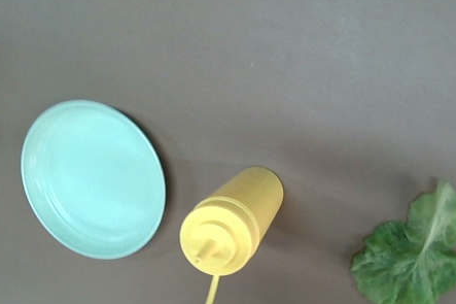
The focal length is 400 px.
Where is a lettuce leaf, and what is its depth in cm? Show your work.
Pixel: (408, 265)
Endpoints: (388, 221), (453, 286)
Span in the image = √((453 - 388)² + (286 - 221)²) = 92 px
Actual span ≈ 10.8 cm
Distance from the camera = focal length · actual span / span in the image = 400 · 10.8 / 92 = 47.0 cm
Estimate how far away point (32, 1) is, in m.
0.47
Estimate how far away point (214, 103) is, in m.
0.46
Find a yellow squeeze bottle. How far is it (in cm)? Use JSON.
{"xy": [222, 232], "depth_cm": 31.0}
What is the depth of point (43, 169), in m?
0.51
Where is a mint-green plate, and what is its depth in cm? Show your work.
Pixel: (93, 173)
Endpoints: (35, 121), (151, 237)
Span in the image = √((151 - 35)² + (237 - 121)²) = 164 px
Actual span ≈ 20.1 cm
Distance from the camera = focal length · actual span / span in the image = 400 · 20.1 / 164 = 49.0 cm
